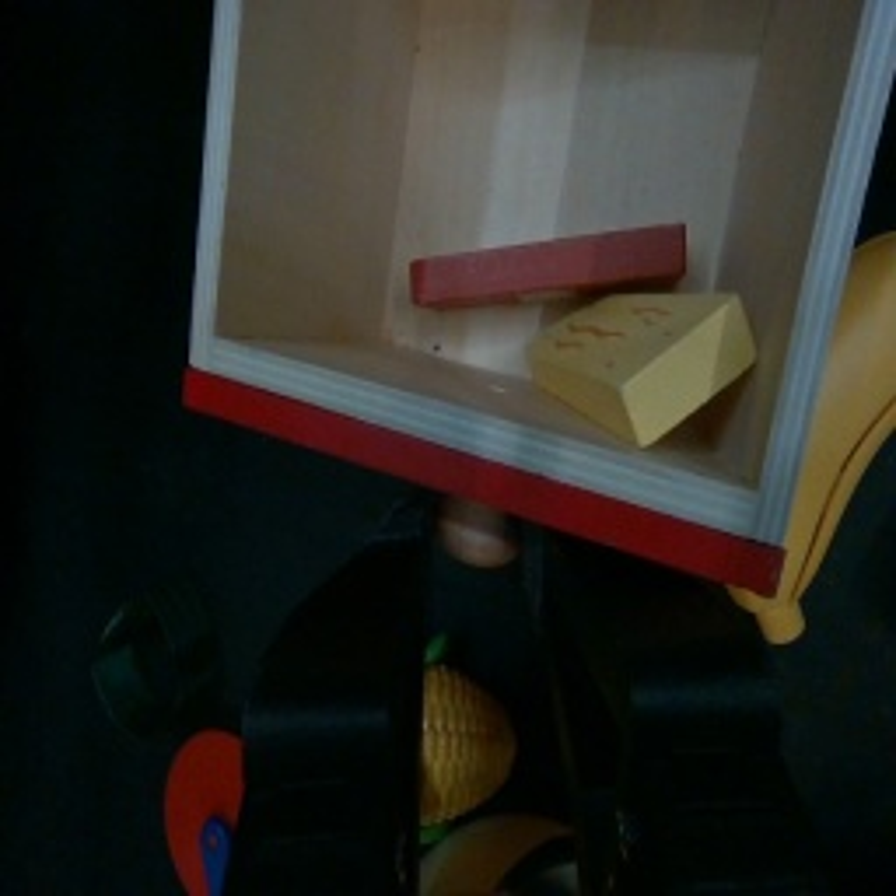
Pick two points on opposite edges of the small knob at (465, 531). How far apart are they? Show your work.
True span ≈ 1.8 cm
Edge pixels: (437, 526), (516, 542)
Span in the image = √((516 − 437)² + (542 − 526)²) = 81 px
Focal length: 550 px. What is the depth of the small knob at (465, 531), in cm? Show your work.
Distance = focal length × true span ÷ span in the image = 550 × 1.8 ÷ 81 = 12.2 cm
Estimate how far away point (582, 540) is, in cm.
10.6
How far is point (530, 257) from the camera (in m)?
0.134
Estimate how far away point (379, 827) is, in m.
0.068
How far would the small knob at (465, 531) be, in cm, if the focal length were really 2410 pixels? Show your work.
Distance = focal length × true span ÷ span in the image = 2410 × 1.8 ÷ 81 = 53.6 cm
